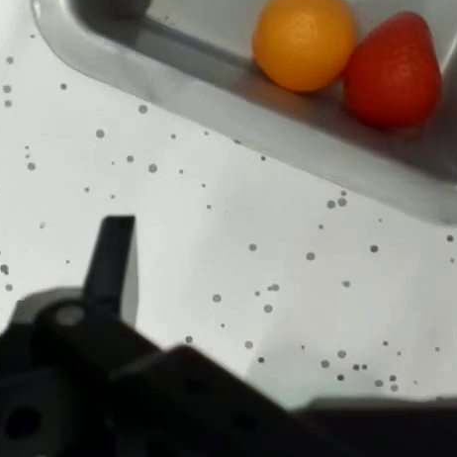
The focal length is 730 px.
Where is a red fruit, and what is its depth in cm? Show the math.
Pixel: (393, 70)
Endpoints: (383, 21), (397, 131)
Apparent size = √((397 − 383)² + (131 − 21)²) = 111 px
Physical size ≈ 4.1 cm
Distance = focal length × physical size ÷ apparent size = 730 × 4.1 ÷ 111 = 27.0 cm
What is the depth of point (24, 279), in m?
0.269
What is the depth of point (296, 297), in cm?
26.4
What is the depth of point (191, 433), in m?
0.082
